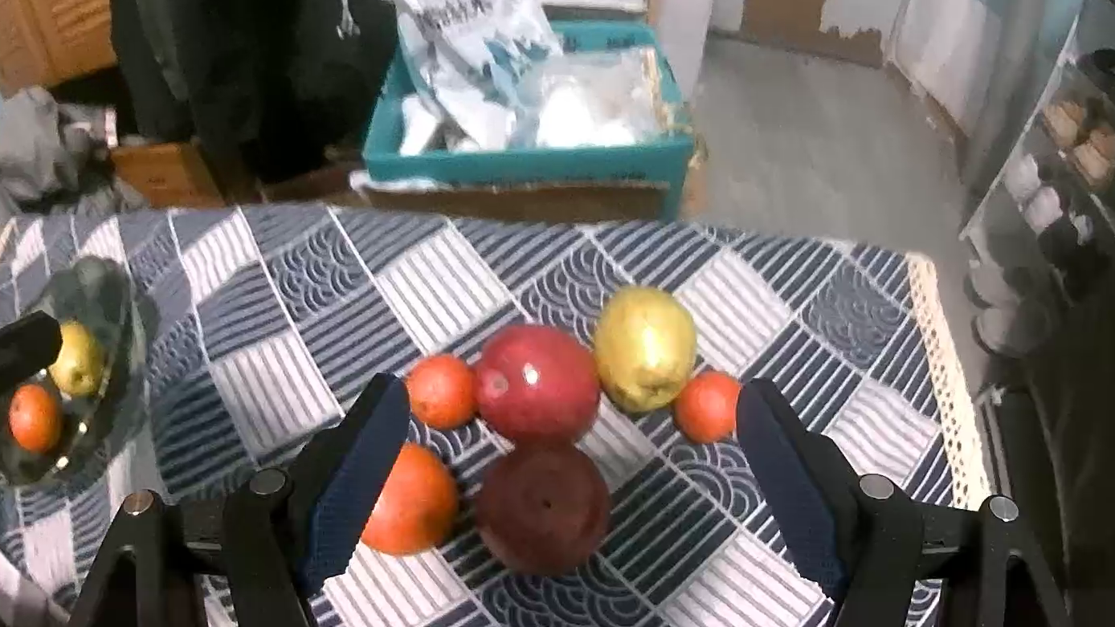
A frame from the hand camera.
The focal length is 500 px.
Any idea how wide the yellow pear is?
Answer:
5.9 centimetres
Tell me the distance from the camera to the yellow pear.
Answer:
26.6 centimetres
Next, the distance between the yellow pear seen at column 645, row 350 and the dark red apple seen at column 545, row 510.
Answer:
10.2 centimetres
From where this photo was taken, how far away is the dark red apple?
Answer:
21.6 centimetres
